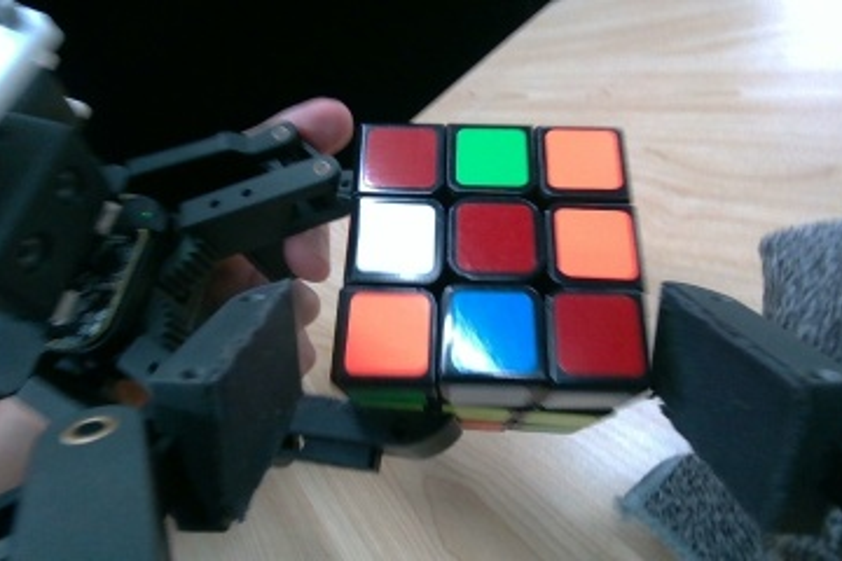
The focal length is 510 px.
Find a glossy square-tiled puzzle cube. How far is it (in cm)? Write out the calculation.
Position in the image: (492, 326)
Edges: (347, 274), (641, 281)
Size in pixels = √((641 - 347)² + (281 - 274)²) = 294 px
Physical size ≈ 5.6 cm
Depth = focal length × physical size / size in pixels = 510 × 5.6 / 294 = 9.7 cm
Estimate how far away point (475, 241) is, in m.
0.107
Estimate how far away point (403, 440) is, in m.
0.117
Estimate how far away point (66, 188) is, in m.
0.127
